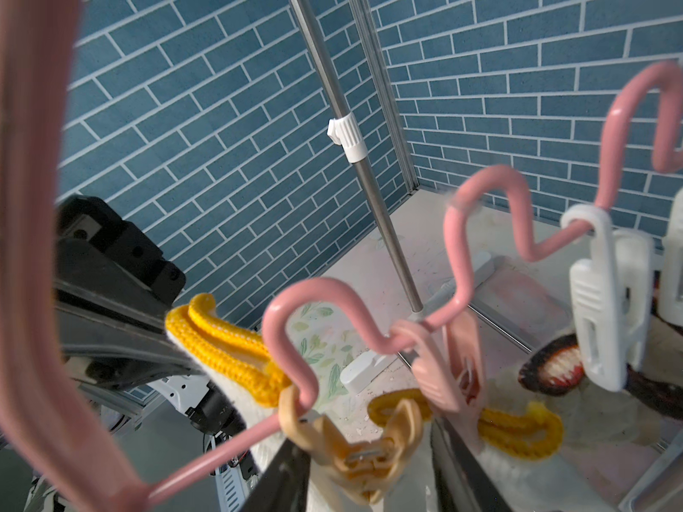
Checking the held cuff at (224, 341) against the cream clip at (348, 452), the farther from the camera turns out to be the held cuff.
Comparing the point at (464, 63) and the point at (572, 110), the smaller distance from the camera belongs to the point at (572, 110).
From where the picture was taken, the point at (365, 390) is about 21.2 inches away.
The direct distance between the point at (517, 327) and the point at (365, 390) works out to 11.8 inches.
